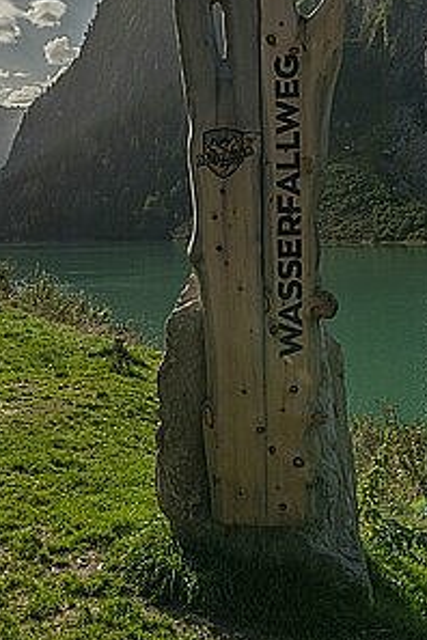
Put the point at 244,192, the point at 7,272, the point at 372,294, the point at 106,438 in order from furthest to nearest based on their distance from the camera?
1. the point at 372,294
2. the point at 7,272
3. the point at 106,438
4. the point at 244,192

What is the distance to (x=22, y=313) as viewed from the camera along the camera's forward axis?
82.9ft

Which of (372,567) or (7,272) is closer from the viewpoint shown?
(372,567)

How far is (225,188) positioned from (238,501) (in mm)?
2278

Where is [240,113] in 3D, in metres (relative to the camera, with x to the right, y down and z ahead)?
(0.20, -1.52, 6.93)

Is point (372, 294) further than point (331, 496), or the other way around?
point (372, 294)

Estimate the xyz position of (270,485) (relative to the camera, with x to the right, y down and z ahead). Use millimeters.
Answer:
(403, 1178, 7132)

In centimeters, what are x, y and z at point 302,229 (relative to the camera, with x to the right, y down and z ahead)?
(65, -67, 702)

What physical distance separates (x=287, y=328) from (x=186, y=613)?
2062mm

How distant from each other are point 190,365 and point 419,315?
3645 cm

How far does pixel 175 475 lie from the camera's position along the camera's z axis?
24.3 ft

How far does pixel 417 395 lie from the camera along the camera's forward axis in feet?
80.6

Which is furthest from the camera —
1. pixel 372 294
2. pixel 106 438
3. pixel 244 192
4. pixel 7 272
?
pixel 372 294

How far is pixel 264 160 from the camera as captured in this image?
22.9 feet

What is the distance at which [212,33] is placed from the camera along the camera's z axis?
6.98 m

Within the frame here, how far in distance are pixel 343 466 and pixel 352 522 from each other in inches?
15.9

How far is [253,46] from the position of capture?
695 cm

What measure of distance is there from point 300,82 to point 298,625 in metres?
3.75

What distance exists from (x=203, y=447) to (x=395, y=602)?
1750mm

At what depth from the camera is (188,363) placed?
7.32 m

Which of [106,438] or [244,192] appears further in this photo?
[106,438]

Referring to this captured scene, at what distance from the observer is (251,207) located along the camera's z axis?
6.97m

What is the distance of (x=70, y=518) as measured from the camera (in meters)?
8.50
